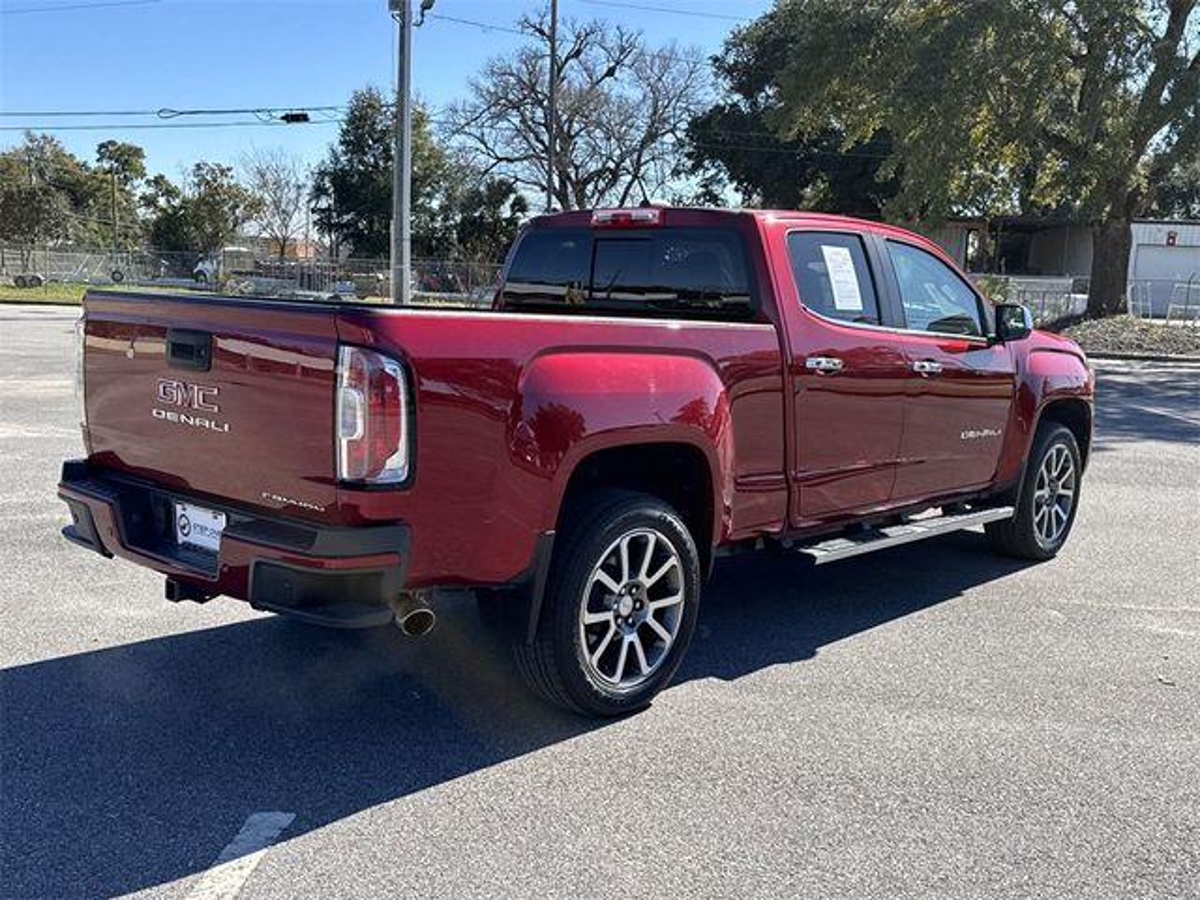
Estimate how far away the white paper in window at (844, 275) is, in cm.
521.7
